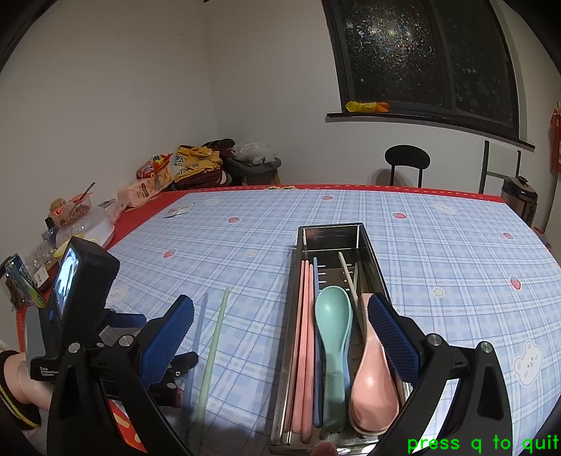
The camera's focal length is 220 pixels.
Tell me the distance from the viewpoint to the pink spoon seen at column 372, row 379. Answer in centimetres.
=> Estimated at 12.5cm.
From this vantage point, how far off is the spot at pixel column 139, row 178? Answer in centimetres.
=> Approximately 80.5cm.
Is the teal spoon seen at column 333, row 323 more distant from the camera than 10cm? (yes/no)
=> yes
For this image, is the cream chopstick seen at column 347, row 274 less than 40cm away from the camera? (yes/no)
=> yes
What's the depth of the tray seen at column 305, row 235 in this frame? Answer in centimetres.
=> The camera is 32.3cm from the tray seen at column 305, row 235.
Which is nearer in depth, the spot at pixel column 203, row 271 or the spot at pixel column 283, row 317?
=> It looks like the spot at pixel column 283, row 317 is nearer.
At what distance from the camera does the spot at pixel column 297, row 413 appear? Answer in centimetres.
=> Approximately 13.1cm.
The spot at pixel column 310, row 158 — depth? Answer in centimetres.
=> It's roughly 127.4cm from the lens.
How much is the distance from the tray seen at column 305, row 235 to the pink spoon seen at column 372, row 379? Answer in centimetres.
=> Roughly 22.7cm.
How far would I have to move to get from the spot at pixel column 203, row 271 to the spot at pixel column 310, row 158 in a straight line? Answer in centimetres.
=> 112.4cm
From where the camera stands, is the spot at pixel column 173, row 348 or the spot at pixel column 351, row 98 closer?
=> It's the spot at pixel column 173, row 348.
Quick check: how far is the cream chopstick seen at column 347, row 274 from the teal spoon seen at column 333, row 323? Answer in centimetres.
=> Around 7.6cm, point to point.
